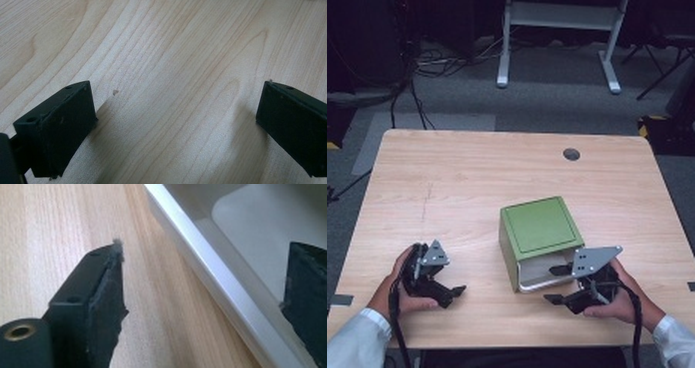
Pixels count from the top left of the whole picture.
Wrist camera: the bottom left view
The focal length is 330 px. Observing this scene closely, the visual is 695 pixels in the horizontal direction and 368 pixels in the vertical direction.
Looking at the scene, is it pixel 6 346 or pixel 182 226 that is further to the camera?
pixel 182 226

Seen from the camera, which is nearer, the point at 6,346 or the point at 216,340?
the point at 6,346

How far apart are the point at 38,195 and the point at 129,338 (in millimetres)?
114

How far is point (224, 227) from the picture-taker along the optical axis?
189 mm

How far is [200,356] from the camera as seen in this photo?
6.60 inches

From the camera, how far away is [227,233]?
0.616 feet

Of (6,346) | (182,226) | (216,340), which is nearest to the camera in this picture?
(6,346)

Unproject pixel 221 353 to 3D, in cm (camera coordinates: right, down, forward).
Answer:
(2.9, 3.9, 16.8)

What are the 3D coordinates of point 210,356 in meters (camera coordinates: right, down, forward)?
(0.024, 0.040, 0.167)

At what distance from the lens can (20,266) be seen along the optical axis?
0.191 metres

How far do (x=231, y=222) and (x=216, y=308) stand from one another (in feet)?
0.174

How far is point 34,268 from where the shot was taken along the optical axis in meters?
0.190

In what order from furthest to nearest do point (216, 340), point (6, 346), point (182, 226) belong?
point (216, 340) → point (182, 226) → point (6, 346)

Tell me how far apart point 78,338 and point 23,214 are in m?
0.160

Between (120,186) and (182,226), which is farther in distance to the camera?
(120,186)

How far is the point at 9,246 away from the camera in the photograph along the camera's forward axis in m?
0.196

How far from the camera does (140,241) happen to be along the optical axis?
196 millimetres

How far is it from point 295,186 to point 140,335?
0.441ft

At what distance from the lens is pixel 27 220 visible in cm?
20.4

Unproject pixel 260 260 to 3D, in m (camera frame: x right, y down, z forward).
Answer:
(0.054, -0.009, 0.181)

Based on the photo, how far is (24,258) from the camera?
0.634ft

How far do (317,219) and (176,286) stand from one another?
9.6 cm

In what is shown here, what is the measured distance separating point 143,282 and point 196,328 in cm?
3.9
